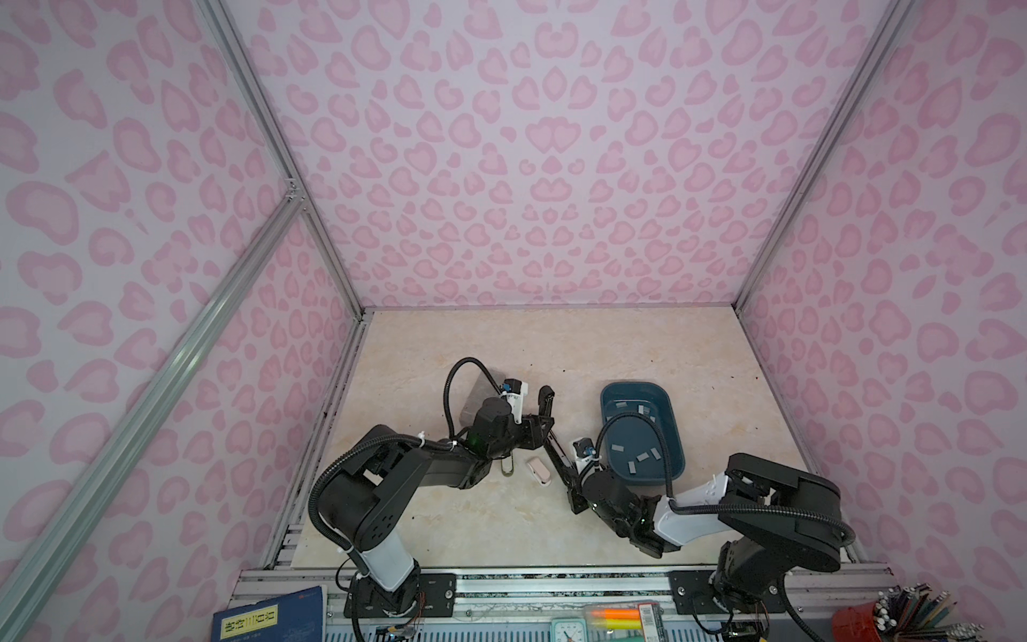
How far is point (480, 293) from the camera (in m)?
1.229
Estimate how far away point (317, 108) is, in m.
0.839
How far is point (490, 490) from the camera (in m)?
0.884
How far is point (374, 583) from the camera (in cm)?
62.0
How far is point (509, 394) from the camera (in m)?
0.833
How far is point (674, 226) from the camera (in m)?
1.063
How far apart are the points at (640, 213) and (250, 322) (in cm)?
93.2
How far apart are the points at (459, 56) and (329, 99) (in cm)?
28.3
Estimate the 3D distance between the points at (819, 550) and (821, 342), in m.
0.686
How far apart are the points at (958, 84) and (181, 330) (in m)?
1.315
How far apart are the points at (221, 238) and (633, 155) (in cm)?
86.4
